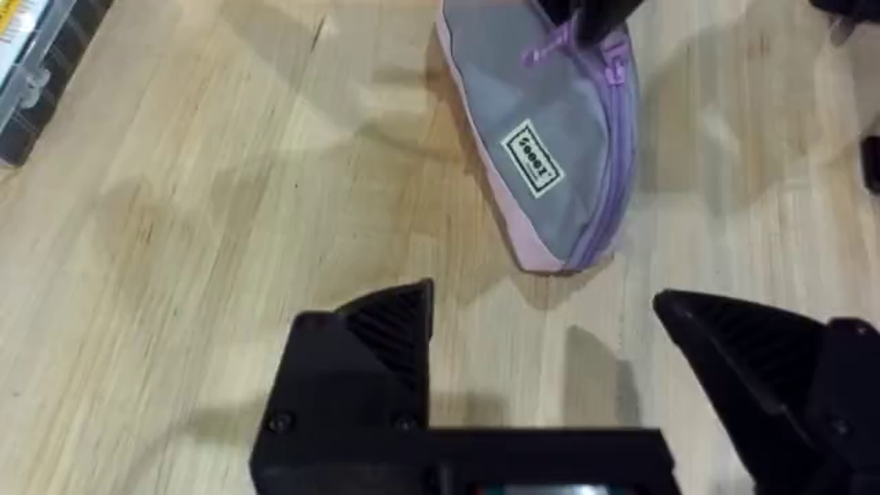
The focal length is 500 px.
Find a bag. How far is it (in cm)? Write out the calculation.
Pixel: (552, 94)
Opposite edges: (477, 147), (636, 92)
Span in pixels = sqrt((636 - 477)^2 + (147 - 92)^2) = 168 px
Real span ≈ 9.6 cm
Distance from the camera = focal length * real span / span in pixels = 500 * 9.6 / 168 = 28.6 cm
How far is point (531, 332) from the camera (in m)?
0.30
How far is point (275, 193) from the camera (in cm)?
30.9
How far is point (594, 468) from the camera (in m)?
0.10
